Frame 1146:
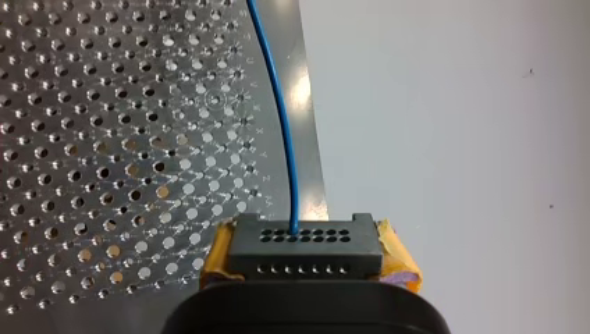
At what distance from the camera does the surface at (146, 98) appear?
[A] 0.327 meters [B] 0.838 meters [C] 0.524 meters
[A] 0.327 meters
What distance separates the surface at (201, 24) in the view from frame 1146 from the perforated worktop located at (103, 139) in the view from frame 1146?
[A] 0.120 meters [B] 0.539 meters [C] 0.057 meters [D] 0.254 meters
[A] 0.120 meters
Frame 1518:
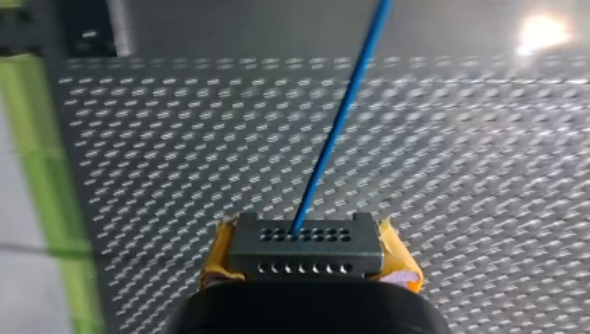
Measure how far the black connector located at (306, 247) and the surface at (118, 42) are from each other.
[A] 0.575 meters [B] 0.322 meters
[B] 0.322 meters
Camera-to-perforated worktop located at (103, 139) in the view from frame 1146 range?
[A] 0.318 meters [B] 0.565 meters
[A] 0.318 meters
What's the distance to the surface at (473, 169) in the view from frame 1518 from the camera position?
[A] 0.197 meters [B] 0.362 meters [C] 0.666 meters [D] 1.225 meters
[B] 0.362 meters
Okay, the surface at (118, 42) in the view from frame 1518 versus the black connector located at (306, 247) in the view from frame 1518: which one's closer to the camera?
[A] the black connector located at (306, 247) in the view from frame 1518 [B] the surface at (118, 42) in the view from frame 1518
[A] the black connector located at (306, 247) in the view from frame 1518
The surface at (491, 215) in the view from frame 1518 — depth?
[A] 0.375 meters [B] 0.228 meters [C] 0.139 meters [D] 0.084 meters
[A] 0.375 meters
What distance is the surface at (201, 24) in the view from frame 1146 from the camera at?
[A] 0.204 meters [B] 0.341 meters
[B] 0.341 meters
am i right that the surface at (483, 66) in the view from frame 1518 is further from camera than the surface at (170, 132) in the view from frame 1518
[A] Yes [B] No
[B] No
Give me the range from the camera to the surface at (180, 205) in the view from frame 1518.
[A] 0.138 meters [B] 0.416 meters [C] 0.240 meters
[B] 0.416 meters
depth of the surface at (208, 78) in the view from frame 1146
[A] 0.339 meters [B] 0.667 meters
[A] 0.339 meters
